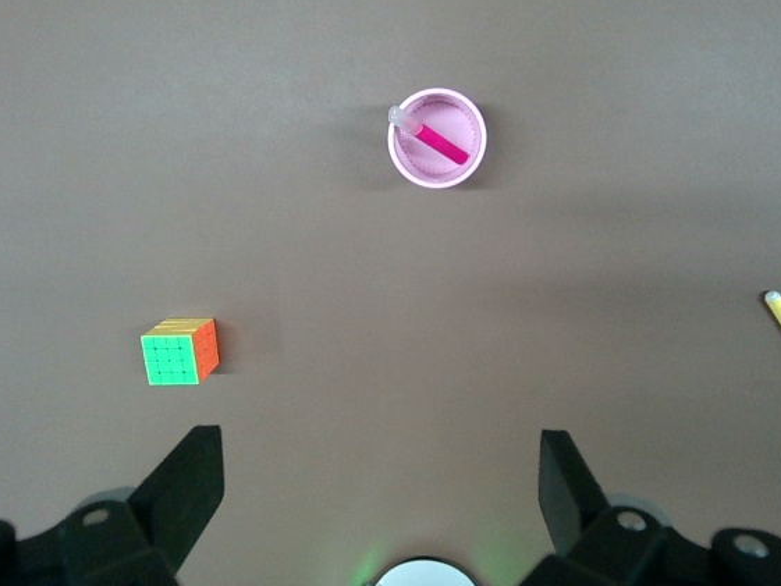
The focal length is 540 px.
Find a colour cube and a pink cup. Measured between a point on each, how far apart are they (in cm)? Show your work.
Colour cube: pixel (180, 348), depth ≈ 59.1 cm
Pink cup: pixel (443, 109), depth ≈ 57.0 cm
Offset in the image plane ≈ 38.6 cm
Depth offset = 59.1 - 57.0 = 2.1 cm
Distance = √(offset in the image plane² + depth offset²) = √(38.6² + 2.1²) = 38.7 cm
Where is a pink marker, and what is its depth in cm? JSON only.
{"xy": [400, 119], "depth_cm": 48.0}
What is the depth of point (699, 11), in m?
0.544
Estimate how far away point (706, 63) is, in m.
0.554
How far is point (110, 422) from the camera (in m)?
0.683
